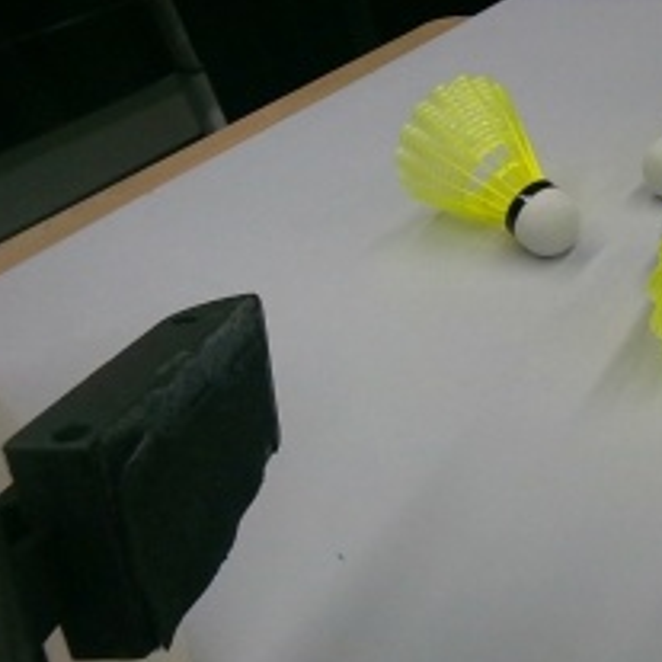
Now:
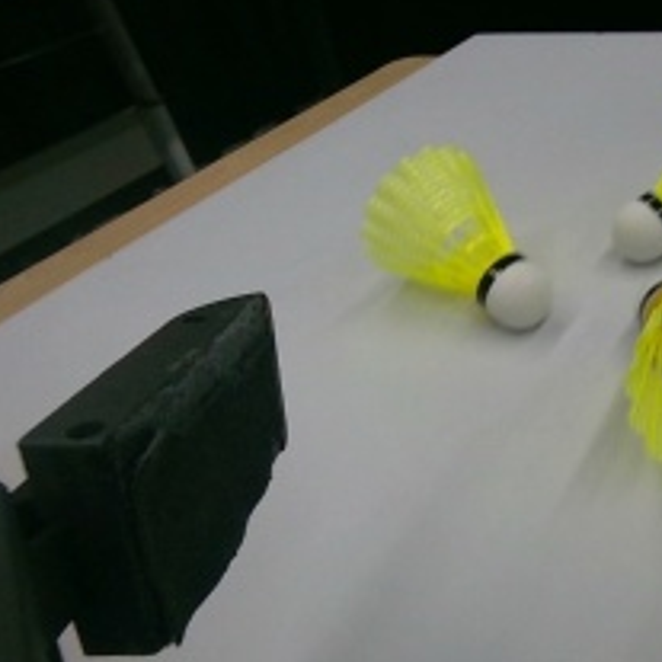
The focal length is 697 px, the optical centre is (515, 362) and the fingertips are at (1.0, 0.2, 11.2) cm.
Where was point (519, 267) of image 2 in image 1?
[548, 193]
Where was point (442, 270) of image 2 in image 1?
[474, 196]
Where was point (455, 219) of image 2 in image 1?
[487, 145]
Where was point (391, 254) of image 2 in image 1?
[424, 180]
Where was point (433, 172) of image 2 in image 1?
[468, 99]
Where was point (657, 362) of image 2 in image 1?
out of view
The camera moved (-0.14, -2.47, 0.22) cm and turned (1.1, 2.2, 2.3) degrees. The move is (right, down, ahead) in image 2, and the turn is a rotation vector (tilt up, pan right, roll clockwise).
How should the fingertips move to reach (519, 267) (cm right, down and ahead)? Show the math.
Match in image 1: (548, 193)
Lens distortion: small
With the camera's turn undone = (548, 193) rotated by (-1.1, -2.2, -2.3) degrees = (515, 207)
Shift in y = 207 - 267 = -60 px
Pixels from centre = 207 - 362 = -155 px
Depth = (focal length * move down - pixels from centre * move ahead) / shift = (697 * (-2.47) - (-155) * 0.22) / (-60) = (-1721.59 - (-34.1)) / (-60) = -1687.49 / (-60) = 28.1 cm
Right of the camera = (x - centre x) * depth / focal length = (519 - 515) * 28.1 / 697 = 0.2 cm
Down from the camera = (y - centre y) * depth / focal length = (267 - 362) * 28.1 / 697 = -3.8 cm
From the fingertips = (right, down, depth) - fingertips = (0.2, -3.8, 28.1) - (1.0, 0.2, 11.2) = (-0.8, -4.0, 16.9) cm
If I closed now, would that point be between the fingertips? no
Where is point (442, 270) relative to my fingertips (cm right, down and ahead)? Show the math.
Match in image 1: (474, 196)
Lens distortion: small
With the camera's turn undone = (474, 196) rotated by (-1.1, -2.2, -2.3) degrees = (441, 212)
Shift in y = 212 - 270 = -58 px
Pixels from centre = 212 - 362 = -150 px
Depth = (focal length * move down - pixels from centre * move ahead) / shift = (697 * (-2.47) - (-150) * 0.22) / (-58) = (-1721.59 - (-33)) / (-58) = -1688.59 / (-58) = 29.1 cm
Right of the camera = (x - centre x) * depth / focal length = (442 - 515) * 29.1 / 697 = -3.0 cm
Down from the camera = (y - centre y) * depth / focal length = (270 - 362) * 29.1 / 697 = -3.8 cm
From the fingertips = (right, down, depth) - fingertips = (-3.0, -3.8, 29.1) - (1.0, 0.2, 11.2) = (-4.0, -4.0, 17.9) cm
If I closed now, would that point be between the fingertips? no
